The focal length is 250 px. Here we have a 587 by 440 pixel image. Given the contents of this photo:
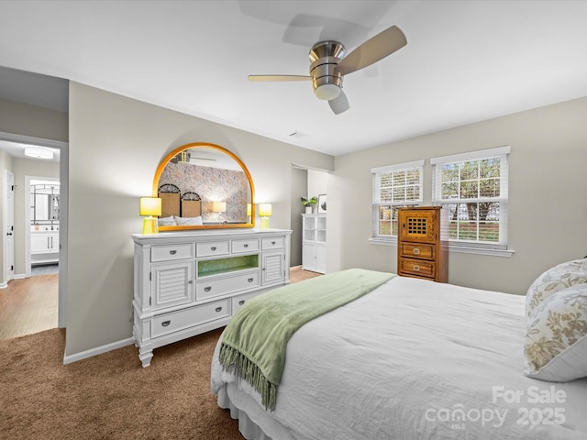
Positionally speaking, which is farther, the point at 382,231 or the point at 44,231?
the point at 44,231

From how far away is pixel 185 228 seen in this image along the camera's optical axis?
2.97m

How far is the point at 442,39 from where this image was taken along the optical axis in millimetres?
1781

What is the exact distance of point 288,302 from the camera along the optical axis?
1641mm

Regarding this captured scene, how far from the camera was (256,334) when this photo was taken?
144 centimetres

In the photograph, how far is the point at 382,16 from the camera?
1.58 metres

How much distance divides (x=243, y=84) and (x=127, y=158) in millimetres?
1447

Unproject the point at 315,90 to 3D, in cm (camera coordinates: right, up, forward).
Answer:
(17, 98, 188)

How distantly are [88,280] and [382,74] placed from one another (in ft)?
11.0

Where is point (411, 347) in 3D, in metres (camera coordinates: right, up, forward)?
(0.54, -0.58, 1.13)

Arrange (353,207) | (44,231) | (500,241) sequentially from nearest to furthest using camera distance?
(500,241) → (353,207) → (44,231)

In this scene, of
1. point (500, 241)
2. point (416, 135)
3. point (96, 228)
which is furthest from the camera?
point (416, 135)

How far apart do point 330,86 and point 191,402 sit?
2491 millimetres

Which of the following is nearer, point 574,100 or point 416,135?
point 574,100

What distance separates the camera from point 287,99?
8.75 feet

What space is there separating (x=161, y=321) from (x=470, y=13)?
3341 millimetres

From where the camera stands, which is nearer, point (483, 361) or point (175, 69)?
point (483, 361)

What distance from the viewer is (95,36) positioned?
176cm

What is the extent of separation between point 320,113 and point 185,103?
1552 mm

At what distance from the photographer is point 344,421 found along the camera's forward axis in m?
0.99

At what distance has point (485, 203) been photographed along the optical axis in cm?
337

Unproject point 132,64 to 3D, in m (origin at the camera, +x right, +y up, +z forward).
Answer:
(-1.35, 1.31, 2.08)

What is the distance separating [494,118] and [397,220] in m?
1.78
